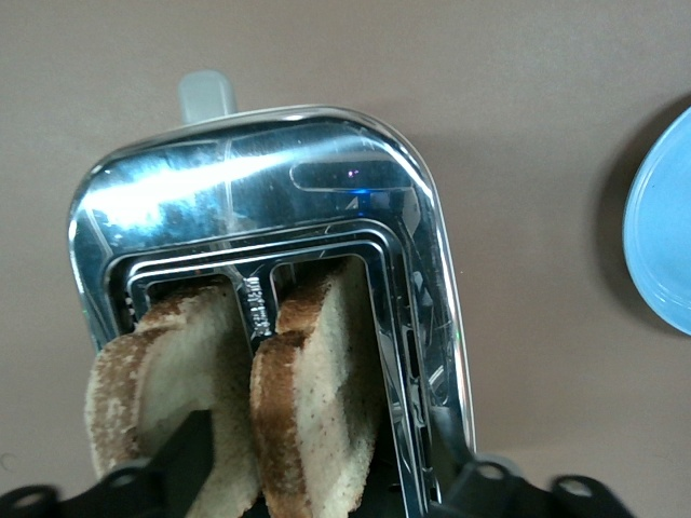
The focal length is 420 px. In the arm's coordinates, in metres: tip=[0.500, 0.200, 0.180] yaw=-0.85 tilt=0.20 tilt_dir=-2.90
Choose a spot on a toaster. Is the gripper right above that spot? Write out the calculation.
Toaster: at (270, 227)
Going straight down, the gripper lands at: (322, 421)
Offset right in the picture ≈ -0.017 m
Offset up in the picture ≈ 0.076 m
Picture right, in the arm's axes = (cos(yaw), sin(yaw)) = (cos(-0.85), sin(-0.85)) = (0.660, -0.751)
Picture up, in the arm's axes = (-sin(yaw), cos(yaw)) = (0.751, 0.660)
Move = offset right * picture right + offset up * picture up = -0.017 * (0.660, -0.751) + 0.076 * (0.751, 0.660) = (0.046, 0.063) m
Goal = tip + move = (0.500, 0.200) + (0.046, 0.063) = (0.546, 0.263) m
Distance to move = sqrt(0.046^2 + 0.063^2) = 0.078 m
Lined up (within 0.02 m)? 0.078 >= 0.02, so no
